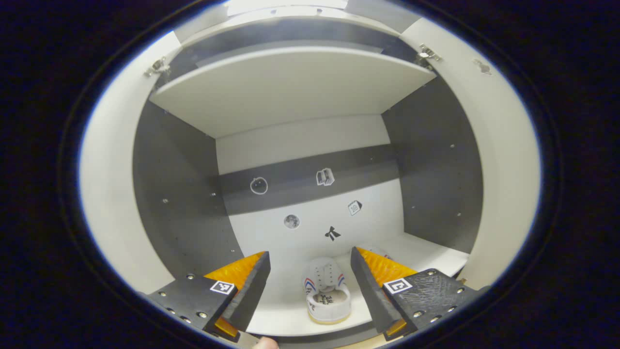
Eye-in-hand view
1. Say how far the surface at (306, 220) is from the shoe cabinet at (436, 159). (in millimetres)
It comes to 386 millimetres.
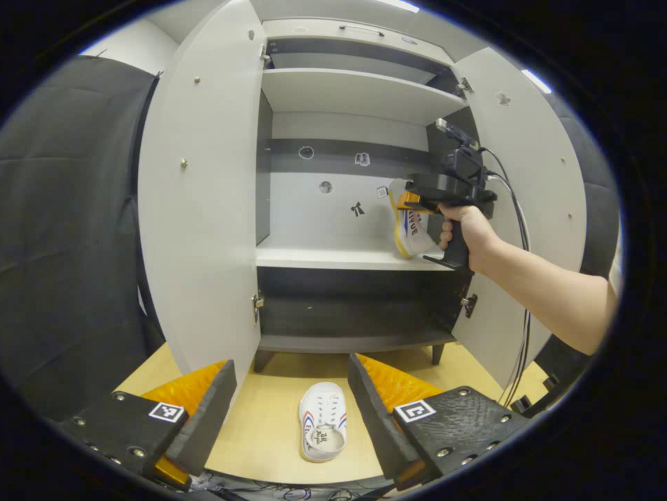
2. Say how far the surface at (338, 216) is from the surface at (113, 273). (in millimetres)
It comes to 827 millimetres.
